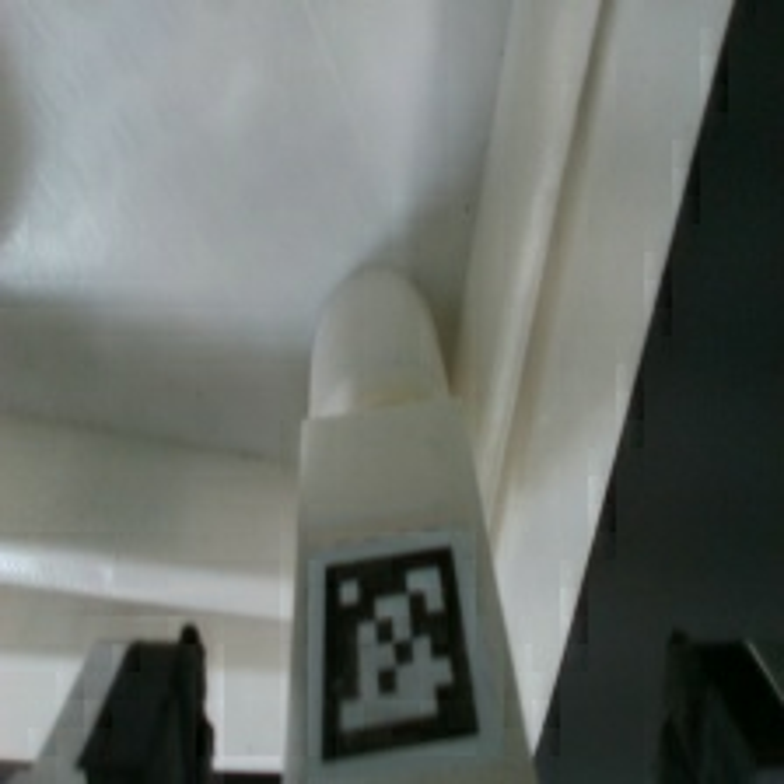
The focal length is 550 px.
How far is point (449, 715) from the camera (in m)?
0.074
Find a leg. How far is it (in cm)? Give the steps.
Position in the image: (393, 526)
Edge pixels: (299, 526), (481, 526)
Apparent size = 481 − 299 = 182 px
Physical size ≈ 3.1 cm
Distance from the camera = focal length × physical size / apparent size = 550 × 3.1 / 182 = 9.4 cm
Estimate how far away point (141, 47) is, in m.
0.117
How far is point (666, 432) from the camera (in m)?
0.165
